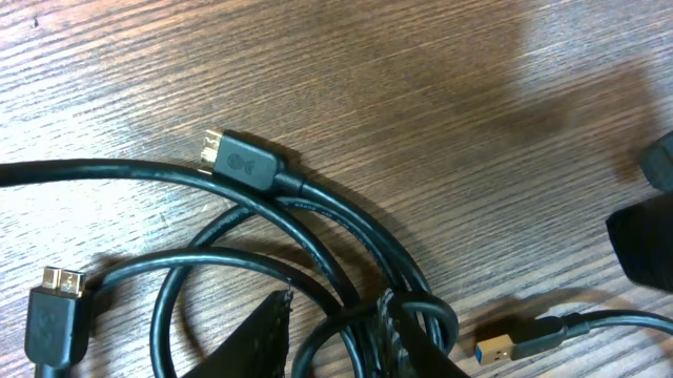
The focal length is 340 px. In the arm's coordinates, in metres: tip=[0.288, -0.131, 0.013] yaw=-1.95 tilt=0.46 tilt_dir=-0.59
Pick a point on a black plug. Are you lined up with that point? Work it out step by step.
Black plug: at (59, 302)
Going straight down, the gripper lands at: (328, 291)
Error right in the picture ≈ -0.080 m
Error up in the picture ≈ -0.001 m
Picture right, in the arm's axes = (cos(yaw), sin(yaw)) = (cos(-1.95), sin(-1.95)) = (-0.370, -0.929)
Picture up, in the arm's axes = (-sin(yaw), cos(yaw)) = (0.929, -0.370)
Move = error right · picture right + error up · picture up = -0.080 · (-0.370, -0.929) + (-0.001) · (0.929, -0.370) = (0.029, 0.075) m
Target = tip + move = (0.288, -0.131) + (0.029, 0.075) = (0.317, -0.056) m
Distance to move = √(0.029² + 0.075²) = 0.080 m
Lined up (within 0.02 m)? 0.080 ≥ 0.02, so no
